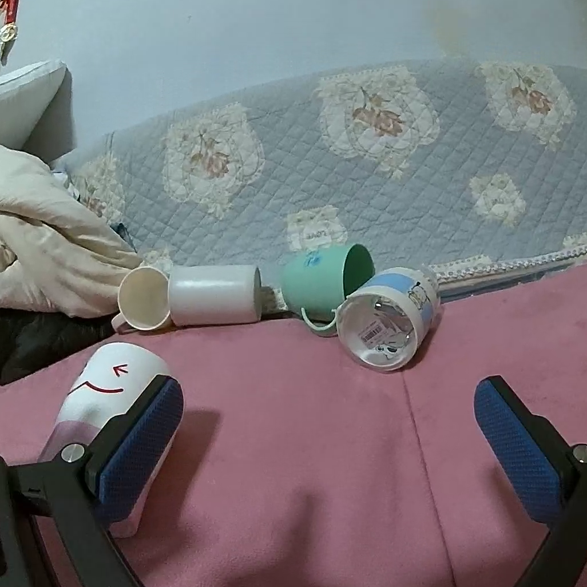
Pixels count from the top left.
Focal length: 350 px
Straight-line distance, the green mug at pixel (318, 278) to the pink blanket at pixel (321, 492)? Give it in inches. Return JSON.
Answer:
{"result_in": 9.4}
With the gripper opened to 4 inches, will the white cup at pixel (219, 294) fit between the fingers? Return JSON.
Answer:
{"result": true}
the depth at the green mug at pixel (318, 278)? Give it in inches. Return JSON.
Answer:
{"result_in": 15.0}
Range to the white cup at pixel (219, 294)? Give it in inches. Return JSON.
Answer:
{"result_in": 16.1}
